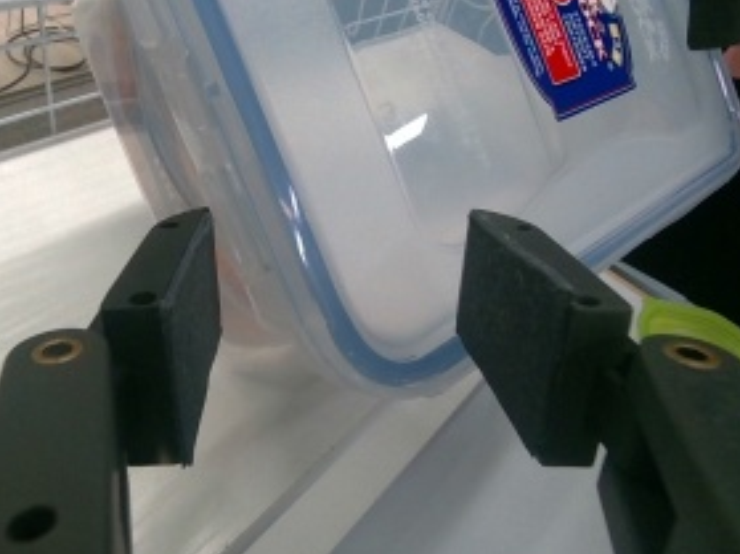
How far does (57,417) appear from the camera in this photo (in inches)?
2.33

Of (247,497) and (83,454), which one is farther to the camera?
(247,497)

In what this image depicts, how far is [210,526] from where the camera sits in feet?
0.980

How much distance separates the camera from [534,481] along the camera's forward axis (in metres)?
0.397

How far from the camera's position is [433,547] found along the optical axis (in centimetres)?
34.5

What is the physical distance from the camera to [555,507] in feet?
1.271

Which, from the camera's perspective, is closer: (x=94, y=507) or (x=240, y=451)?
(x=94, y=507)

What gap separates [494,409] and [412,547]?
125 mm

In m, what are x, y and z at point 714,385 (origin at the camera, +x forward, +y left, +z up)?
(0.073, -0.040, -0.013)

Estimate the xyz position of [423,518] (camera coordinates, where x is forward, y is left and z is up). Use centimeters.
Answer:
(35.5, -3.1, -14.6)

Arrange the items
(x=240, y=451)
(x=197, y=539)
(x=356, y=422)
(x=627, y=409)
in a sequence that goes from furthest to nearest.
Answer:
1. (x=356, y=422)
2. (x=240, y=451)
3. (x=197, y=539)
4. (x=627, y=409)

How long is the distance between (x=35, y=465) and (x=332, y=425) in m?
0.318

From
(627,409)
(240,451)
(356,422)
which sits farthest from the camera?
(356,422)

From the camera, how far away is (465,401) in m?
0.413

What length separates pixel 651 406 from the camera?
0.070 meters

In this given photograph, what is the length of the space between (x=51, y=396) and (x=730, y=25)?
208 millimetres

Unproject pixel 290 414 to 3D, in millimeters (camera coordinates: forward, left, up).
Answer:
(358, 51, -86)

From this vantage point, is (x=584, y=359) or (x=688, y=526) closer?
(x=688, y=526)

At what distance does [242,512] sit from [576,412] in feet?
0.875

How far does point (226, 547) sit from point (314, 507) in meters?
0.053

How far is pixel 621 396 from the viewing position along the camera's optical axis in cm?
7.7

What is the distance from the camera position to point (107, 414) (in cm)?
6.0

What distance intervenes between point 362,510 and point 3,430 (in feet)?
0.980
